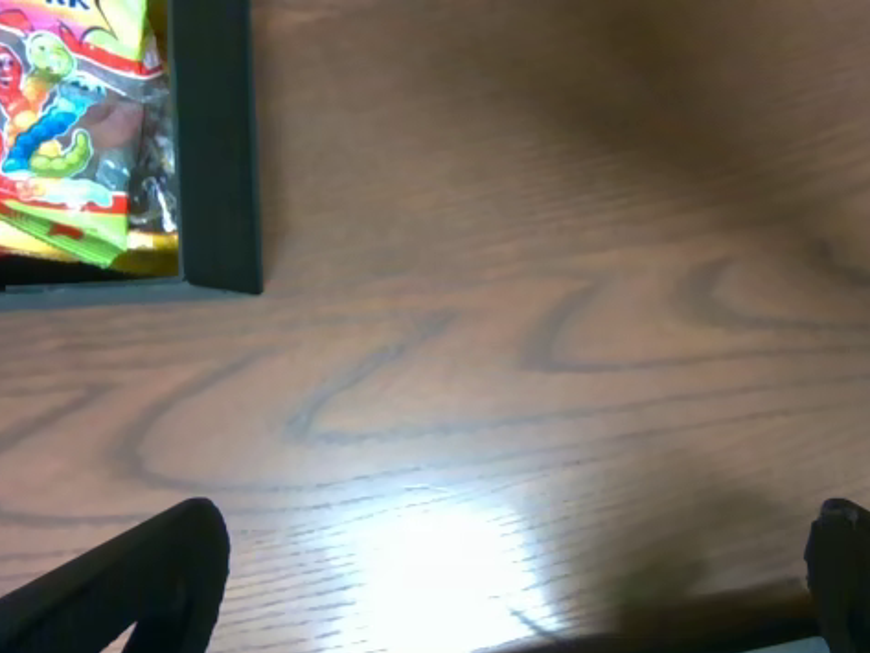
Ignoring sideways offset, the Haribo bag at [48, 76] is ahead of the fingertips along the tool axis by 195 mm.
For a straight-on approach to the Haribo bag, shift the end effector 196 mm to the left and 65 mm up.
